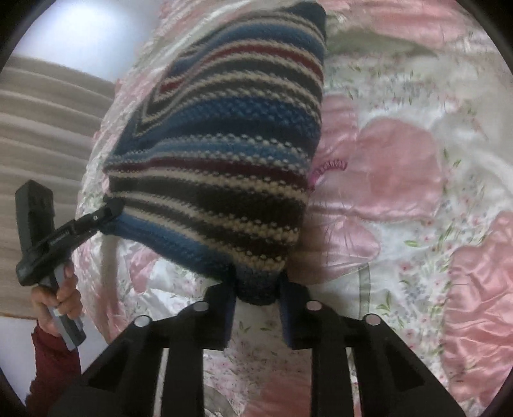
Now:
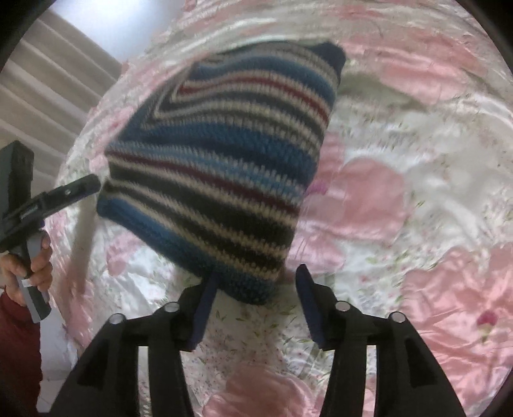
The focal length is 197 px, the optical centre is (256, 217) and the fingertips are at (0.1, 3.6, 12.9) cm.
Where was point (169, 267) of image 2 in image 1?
[187, 277]
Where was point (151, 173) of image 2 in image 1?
[144, 176]
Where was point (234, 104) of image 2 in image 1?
[214, 79]
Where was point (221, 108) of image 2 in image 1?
[202, 88]
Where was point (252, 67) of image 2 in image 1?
[228, 41]
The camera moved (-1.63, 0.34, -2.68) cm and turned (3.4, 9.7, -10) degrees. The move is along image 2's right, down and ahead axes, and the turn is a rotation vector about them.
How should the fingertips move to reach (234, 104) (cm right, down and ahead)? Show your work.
In image 1: (214, 79)
Lens distortion: noticeable, but triangulation still works here
With the camera's turn undone = (214, 79) rotated by (-3.4, -9.7, 10) degrees = (204, 83)
Disparity in x = 204 − 234 = -30 px
Pixels from centre = 204 − 256 = -52 px
Depth = (focal length × move right − pixels from centre × move ahead) / disparity = (197 × (-1.63) − (-52) × (-2.68)) / (-30) = (-321.11 − 139.36) / (-30) = -460.47 / (-30) = 15.3 cm
Right of the camera ≈ -1.9 cm
Down from the camera ≈ -10.1 cm
From the fingertips = (right, down, depth) − fingertips = (-1.9, -10.1, 15.3) − (0.1, 3.6, 12.9) = (-2.0, -13.7, 2.4) cm
Would the fingertips close on that exact spot? no
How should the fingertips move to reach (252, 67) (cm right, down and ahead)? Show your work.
In image 1: (228, 41)
Lens distortion: noticeable, but triangulation still works here
With the camera's turn undone = (228, 41) rotated by (-3.4, -9.7, 10) degrees = (225, 52)
Disparity in x = 225 − 252 = -27 px
Pixels from centre = 225 − 256 = -31 px
Depth = (focal length × move right − pixels from centre × move ahead) / disparity = (197 × (-1.63) − (-31) × (-2.68)) / (-27) = (-321.11 − 83.08) / (-27) = -404.19 / (-27) = 15.0 cm
Right of the camera ≈ -0.4 cm
Down from the camera ≈ -14.5 cm
From the fingertips = (right, down, depth) − fingertips = (-0.4, -14.5, 15.0) − (0.1, 3.6, 12.9) = (-0.5, -18.1, 2.1) cm
Would the fingertips close on that exact spot? no
